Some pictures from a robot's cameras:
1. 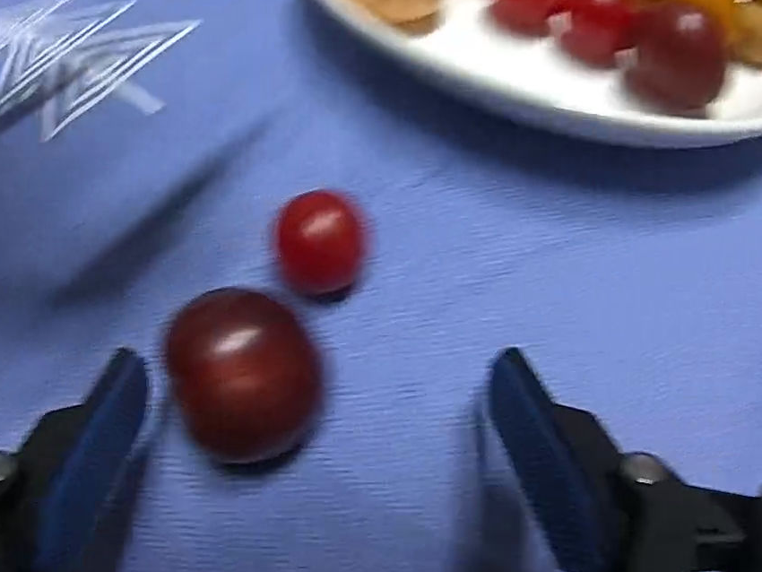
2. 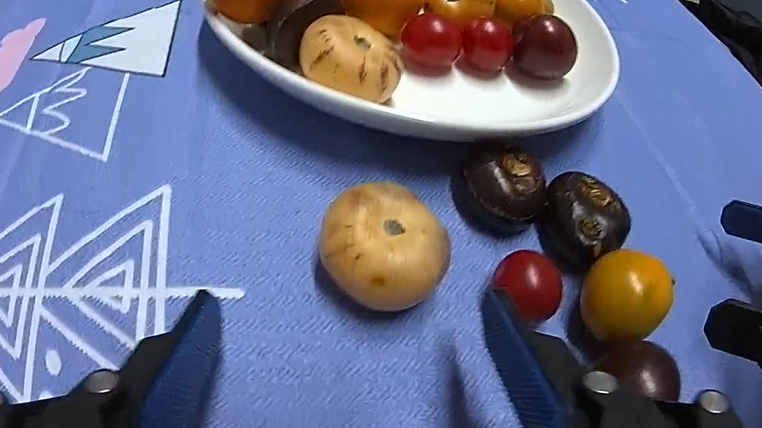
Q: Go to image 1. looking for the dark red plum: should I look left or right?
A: left
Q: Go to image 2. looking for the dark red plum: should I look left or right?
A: right
